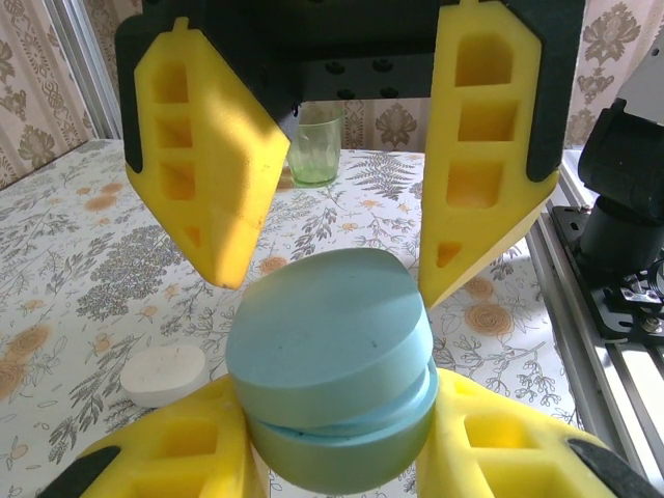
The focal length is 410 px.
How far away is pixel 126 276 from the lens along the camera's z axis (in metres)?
0.41

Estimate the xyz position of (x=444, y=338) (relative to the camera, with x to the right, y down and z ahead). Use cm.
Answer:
(8.9, 7.3, 33.1)

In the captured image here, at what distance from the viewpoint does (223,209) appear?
0.10 meters

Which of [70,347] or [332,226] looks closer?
[70,347]

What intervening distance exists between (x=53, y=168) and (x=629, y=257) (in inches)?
30.27

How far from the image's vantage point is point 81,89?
71.0 cm

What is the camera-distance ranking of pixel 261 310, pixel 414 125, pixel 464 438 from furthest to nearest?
pixel 414 125 → pixel 261 310 → pixel 464 438

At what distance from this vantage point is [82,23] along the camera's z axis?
659 mm

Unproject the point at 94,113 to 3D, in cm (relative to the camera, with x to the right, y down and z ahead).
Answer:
(-44.1, -24.9, 73.4)

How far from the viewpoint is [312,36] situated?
12.3cm

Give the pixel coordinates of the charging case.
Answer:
(330, 343)

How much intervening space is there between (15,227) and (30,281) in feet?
0.44

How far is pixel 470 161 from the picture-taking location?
0.08 m

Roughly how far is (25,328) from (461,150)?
1.369 ft

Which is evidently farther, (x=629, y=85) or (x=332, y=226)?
(x=332, y=226)

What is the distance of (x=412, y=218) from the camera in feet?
1.57

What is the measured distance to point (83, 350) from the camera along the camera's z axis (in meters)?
0.33

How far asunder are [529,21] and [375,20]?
51 mm

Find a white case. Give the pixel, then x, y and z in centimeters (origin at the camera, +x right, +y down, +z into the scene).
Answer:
(164, 375), at (-11.9, 8.7, 28.0)
